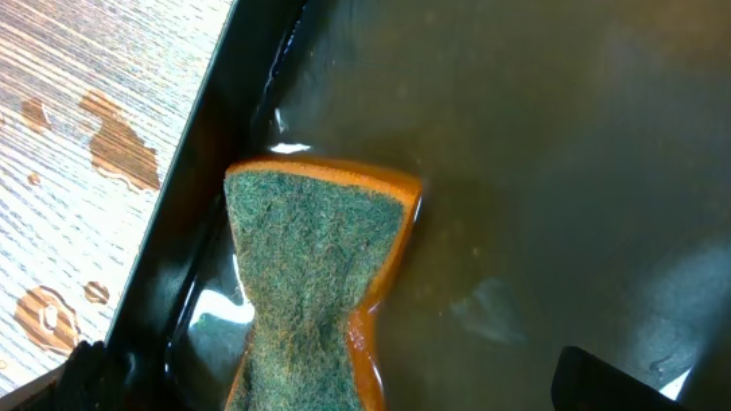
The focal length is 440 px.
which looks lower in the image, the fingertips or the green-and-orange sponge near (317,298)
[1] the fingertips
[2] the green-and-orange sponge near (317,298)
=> [1]
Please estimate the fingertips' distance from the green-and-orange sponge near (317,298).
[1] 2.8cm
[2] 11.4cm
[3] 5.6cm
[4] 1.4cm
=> [1]
